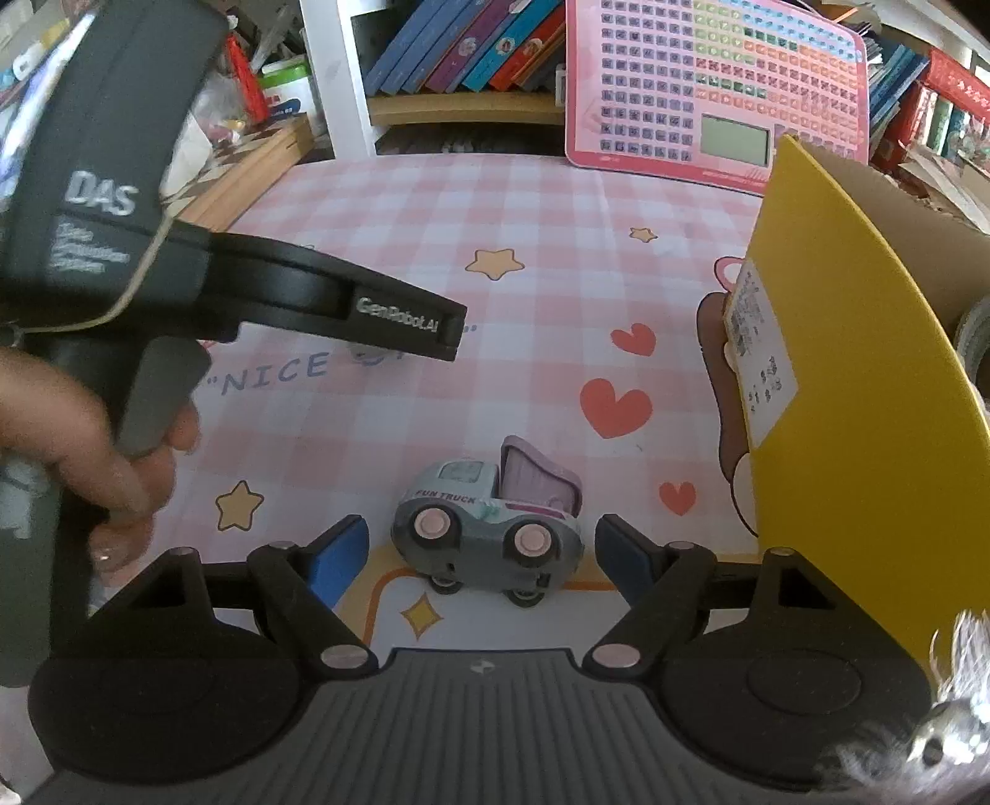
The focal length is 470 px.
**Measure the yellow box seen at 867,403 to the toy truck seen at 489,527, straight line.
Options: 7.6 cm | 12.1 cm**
12.1 cm

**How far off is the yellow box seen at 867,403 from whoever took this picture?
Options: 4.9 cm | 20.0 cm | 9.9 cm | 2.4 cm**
9.9 cm

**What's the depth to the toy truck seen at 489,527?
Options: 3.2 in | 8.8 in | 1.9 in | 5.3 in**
5.3 in

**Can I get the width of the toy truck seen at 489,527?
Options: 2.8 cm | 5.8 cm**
5.8 cm

